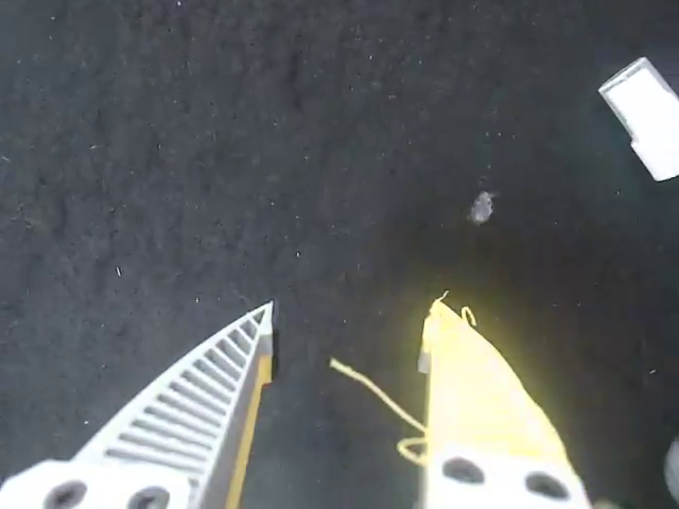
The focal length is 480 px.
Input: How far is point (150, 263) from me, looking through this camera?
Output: 204 mm
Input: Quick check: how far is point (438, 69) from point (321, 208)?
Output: 69 mm
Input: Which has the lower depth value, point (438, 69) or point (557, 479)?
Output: point (557, 479)
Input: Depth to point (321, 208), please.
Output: 195 mm
